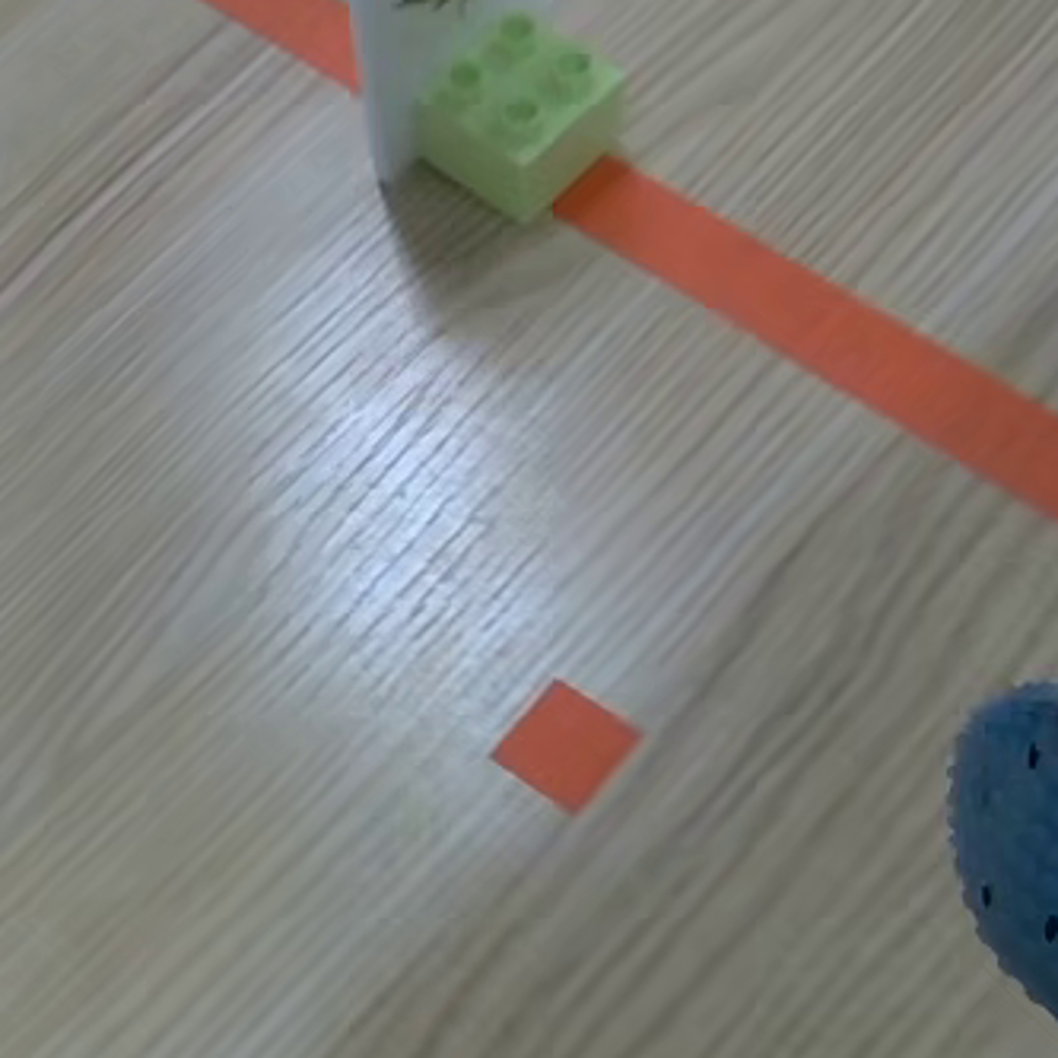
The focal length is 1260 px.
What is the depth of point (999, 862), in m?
0.101
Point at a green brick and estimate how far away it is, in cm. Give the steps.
Location: (522, 109)
Endpoints: (455, 179), (585, 49)
Apparent span = sqrt((585 - 455)^2 + (179 - 49)^2) = 184 px
Actual span: about 3.7 cm
Depth = focal length * actual span / apparent span = 1260 * 3.7 / 184 = 25.3 cm
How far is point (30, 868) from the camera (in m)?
0.240
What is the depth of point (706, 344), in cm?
25.4
